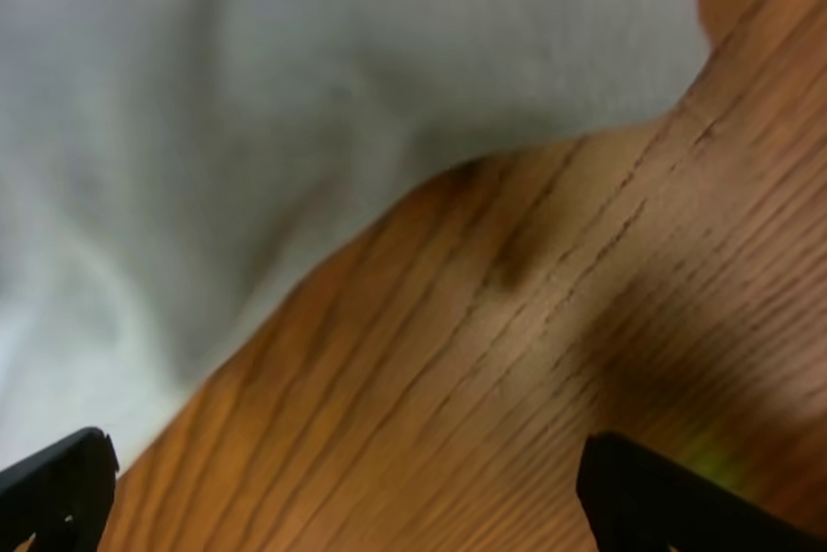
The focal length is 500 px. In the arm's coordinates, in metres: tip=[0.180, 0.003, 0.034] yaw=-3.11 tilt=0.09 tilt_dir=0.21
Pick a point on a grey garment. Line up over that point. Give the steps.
Grey garment: pixel (130, 151)
Spot straight below the gripper: (362, 333)
Gap right in the image ≈ -0.057 m
Gap up in the image ≈ 0.047 m
Image right, in the arm's axes = (cos(yaw), sin(yaw)) = (cos(-3.11), sin(-3.11)) = (-1.000, -0.032)
Image up, in the arm's axes = (-sin(yaw), cos(yaw)) = (0.032, -1.000)
Move = gap right * image right + gap up * image up = -0.057 * (-1.000, -0.032) + 0.047 * (0.032, -1.000) = (0.059, -0.045) m
Goal = tip + move = (0.180, 0.003) + (0.059, -0.045) = (0.239, -0.042) m
Distance to move = sqrt(0.059^2 + (-0.045)^2) = 0.074 m
Lined up before moving (within 0.02 m)? 0.074 >= 0.02, so no
